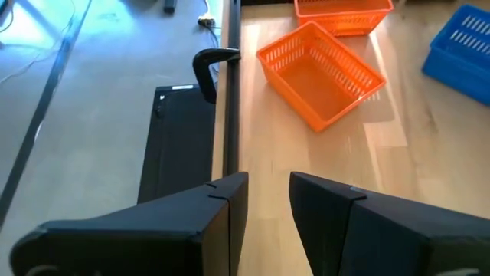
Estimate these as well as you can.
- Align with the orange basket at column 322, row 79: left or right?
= right
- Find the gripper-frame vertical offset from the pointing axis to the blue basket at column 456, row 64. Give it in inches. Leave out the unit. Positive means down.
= -1.5
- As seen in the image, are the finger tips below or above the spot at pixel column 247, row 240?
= above
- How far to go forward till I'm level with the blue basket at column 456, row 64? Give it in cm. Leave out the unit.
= 27.9
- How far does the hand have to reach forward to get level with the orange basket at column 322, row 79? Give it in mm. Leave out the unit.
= 333
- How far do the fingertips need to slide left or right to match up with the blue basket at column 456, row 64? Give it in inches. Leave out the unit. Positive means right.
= +11.6
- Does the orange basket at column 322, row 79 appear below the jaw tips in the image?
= no
